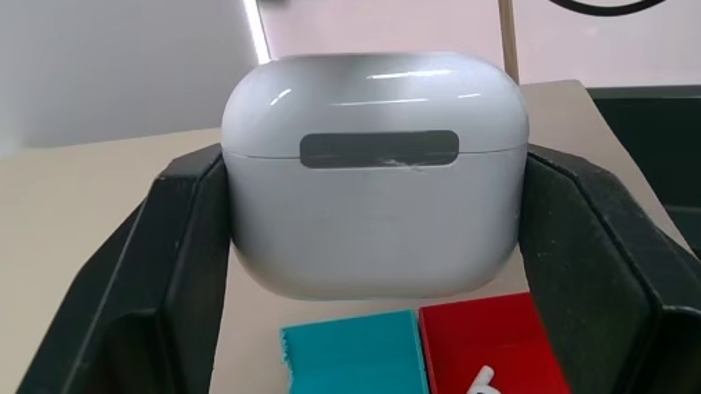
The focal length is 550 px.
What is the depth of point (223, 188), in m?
0.09
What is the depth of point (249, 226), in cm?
9.2
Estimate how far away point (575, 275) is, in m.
0.07
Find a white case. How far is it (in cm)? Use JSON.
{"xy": [376, 165], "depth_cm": 8.6}
